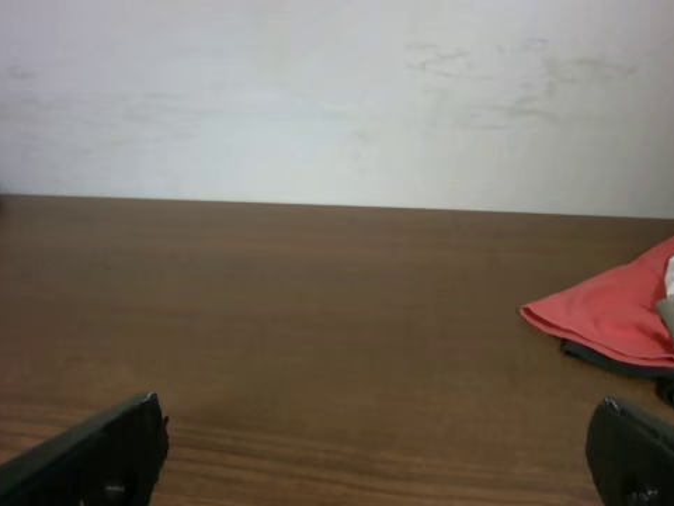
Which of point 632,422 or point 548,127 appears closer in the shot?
point 632,422

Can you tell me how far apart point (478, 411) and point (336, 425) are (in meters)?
0.100

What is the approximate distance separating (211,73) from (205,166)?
0.126m

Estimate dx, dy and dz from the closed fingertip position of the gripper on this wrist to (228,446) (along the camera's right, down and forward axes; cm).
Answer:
(-7.8, 9.2, 21.0)

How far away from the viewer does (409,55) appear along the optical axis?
1.760 ft

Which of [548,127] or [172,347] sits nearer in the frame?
[172,347]

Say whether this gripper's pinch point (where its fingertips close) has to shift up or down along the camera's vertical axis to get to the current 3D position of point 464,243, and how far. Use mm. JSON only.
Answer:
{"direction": "up", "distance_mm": 45}

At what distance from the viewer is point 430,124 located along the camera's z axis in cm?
57.0

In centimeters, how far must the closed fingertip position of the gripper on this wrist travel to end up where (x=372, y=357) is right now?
28.0

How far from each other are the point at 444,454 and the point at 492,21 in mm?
461

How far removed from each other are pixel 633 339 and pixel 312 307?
0.281 metres

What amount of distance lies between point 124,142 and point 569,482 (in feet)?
2.165

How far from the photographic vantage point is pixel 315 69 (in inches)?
22.27

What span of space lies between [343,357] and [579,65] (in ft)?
1.418

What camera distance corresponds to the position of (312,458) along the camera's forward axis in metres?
0.292

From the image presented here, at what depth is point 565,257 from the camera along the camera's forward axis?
0.489m

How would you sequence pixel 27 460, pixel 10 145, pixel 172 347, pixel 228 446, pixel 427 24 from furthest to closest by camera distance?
pixel 10 145
pixel 427 24
pixel 172 347
pixel 228 446
pixel 27 460

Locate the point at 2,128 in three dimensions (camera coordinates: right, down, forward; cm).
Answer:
(-47.4, -17.7, 68.6)

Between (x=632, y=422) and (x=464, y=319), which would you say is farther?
(x=464, y=319)

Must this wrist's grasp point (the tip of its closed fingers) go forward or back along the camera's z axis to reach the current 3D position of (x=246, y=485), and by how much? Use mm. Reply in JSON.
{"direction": "forward", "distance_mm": 184}

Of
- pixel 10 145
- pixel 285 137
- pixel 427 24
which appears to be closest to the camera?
pixel 427 24

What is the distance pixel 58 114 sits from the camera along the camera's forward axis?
65.9cm

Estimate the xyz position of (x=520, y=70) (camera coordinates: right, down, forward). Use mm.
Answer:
(218, -216, 521)

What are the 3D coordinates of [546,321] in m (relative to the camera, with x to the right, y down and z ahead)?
(0.187, 0.061, 0.389)

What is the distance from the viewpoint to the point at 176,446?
1.009ft

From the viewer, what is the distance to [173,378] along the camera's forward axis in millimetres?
364

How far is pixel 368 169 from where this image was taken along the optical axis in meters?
0.613
